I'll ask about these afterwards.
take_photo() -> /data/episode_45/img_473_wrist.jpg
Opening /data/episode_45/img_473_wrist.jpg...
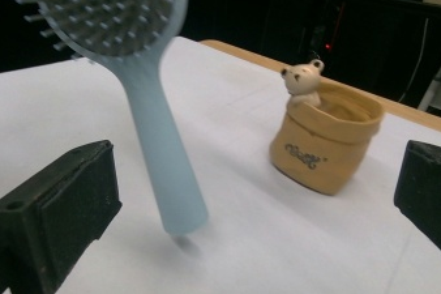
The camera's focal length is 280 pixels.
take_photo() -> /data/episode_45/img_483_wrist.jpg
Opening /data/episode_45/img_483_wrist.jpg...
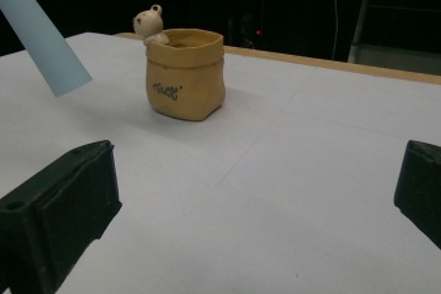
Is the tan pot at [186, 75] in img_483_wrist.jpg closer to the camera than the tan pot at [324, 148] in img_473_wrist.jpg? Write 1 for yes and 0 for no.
0
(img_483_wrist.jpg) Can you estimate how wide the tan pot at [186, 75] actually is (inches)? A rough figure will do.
about 3 inches
